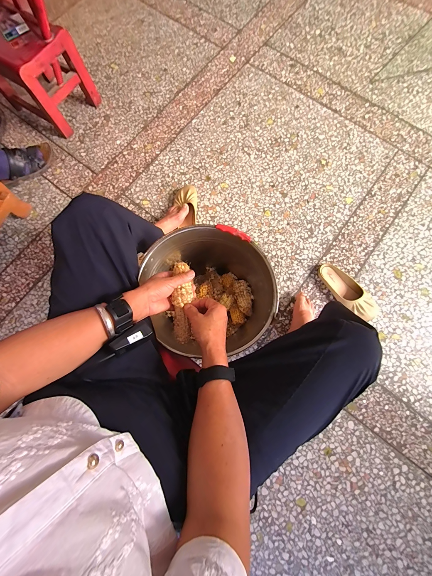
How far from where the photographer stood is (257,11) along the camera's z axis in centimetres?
113.1

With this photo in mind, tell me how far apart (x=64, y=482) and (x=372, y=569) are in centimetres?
101.2

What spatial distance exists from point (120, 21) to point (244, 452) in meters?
1.798

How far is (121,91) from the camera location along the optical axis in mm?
1051

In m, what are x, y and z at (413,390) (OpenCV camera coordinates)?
(0.659, 0.342, 0.778)

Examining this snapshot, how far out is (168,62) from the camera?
107.6cm

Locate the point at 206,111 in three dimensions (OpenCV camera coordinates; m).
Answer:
(-0.043, -0.778, 1.025)

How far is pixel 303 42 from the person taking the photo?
1.084 m

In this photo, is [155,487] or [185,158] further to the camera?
[185,158]

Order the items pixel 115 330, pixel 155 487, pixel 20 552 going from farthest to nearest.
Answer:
pixel 115 330 → pixel 155 487 → pixel 20 552

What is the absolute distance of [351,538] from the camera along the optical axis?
69.0 centimetres

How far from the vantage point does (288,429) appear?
0.345m

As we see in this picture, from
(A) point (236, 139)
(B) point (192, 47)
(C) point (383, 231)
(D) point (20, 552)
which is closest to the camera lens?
(D) point (20, 552)

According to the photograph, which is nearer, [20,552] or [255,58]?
[20,552]

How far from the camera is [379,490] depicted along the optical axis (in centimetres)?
72.2

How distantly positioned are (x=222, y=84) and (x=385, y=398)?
1.425 metres

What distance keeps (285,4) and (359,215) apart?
1.127m

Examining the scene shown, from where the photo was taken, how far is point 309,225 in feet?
2.978

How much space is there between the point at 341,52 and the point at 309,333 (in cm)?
141.3

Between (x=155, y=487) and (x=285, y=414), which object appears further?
(x=285, y=414)

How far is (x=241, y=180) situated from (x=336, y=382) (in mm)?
848

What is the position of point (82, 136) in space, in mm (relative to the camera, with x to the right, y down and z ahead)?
(-576, -650, 1001)

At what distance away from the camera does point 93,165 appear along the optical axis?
979 millimetres
